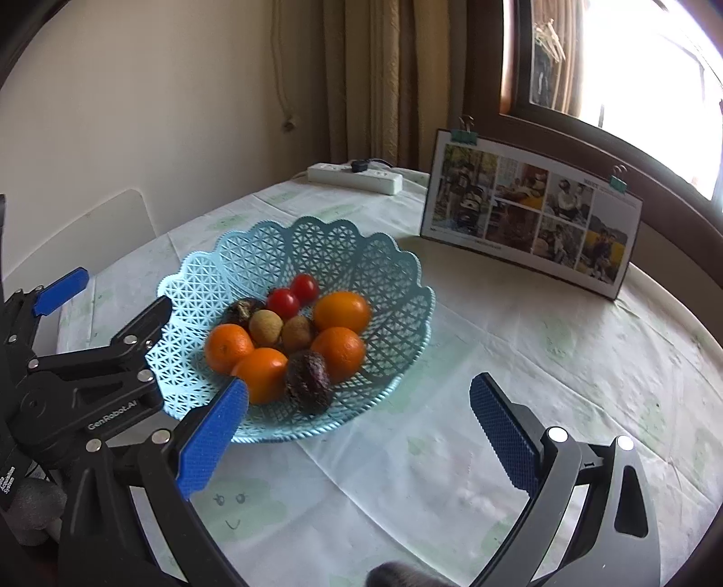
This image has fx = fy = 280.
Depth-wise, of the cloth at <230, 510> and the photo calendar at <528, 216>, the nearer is the cloth.
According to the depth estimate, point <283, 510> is 122 millimeters from the camera.
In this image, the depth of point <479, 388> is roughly 94 millimeters.
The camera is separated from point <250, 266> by 255 millimeters.
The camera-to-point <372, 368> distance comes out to 180 millimeters.
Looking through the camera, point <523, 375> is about 189 millimeters away.
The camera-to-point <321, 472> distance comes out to 143 millimeters.
